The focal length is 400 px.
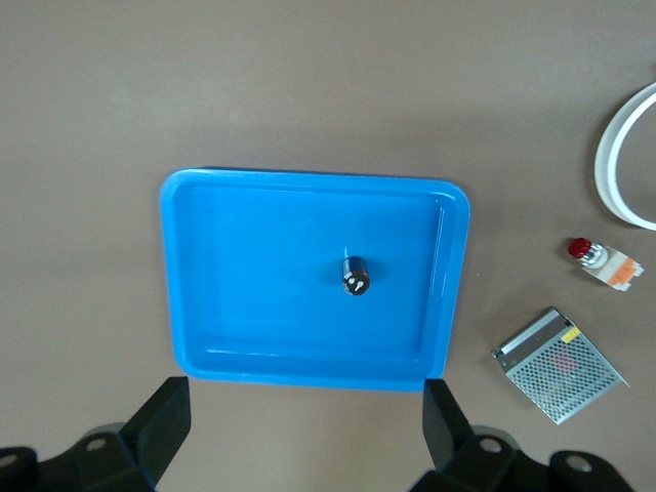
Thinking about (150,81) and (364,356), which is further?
(364,356)

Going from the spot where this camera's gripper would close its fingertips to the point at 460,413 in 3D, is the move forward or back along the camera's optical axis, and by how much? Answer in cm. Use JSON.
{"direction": "back", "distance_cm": 4.1}

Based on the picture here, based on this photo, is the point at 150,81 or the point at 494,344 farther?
the point at 494,344

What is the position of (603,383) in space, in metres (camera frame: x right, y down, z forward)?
(0.334, 0.164, 0.483)

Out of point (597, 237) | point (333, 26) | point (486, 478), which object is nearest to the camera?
point (486, 478)

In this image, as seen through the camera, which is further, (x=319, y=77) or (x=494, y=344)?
(x=494, y=344)

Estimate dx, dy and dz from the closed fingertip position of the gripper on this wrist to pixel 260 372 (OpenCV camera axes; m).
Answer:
(-0.078, 0.092, 0.336)

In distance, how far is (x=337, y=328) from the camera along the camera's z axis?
1.653 feet

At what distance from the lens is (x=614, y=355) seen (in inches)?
20.21

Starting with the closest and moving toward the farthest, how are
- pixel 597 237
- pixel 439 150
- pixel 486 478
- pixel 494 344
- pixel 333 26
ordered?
pixel 486 478 → pixel 333 26 → pixel 439 150 → pixel 597 237 → pixel 494 344

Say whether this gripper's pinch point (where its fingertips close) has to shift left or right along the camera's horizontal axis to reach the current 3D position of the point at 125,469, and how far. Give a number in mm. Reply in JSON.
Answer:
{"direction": "left", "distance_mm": 36}

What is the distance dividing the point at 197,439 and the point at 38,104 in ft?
1.534

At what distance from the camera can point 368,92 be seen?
16.43 inches

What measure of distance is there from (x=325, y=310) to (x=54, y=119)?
371mm

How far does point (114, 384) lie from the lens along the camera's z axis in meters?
0.538

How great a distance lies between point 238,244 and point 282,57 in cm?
21.0

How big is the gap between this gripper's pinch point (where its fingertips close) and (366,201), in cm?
31.4

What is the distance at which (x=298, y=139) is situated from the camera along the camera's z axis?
0.433 metres

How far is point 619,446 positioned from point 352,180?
1.781ft

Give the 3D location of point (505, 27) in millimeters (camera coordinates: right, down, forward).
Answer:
(176, -225, 396)

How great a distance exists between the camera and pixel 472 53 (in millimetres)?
404

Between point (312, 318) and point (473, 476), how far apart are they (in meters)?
0.415

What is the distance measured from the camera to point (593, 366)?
476 mm

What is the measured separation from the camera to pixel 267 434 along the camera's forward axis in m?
0.560

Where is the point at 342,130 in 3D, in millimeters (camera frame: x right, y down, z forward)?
(13, -130, 430)

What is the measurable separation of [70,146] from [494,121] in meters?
0.467

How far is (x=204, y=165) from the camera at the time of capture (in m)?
0.443
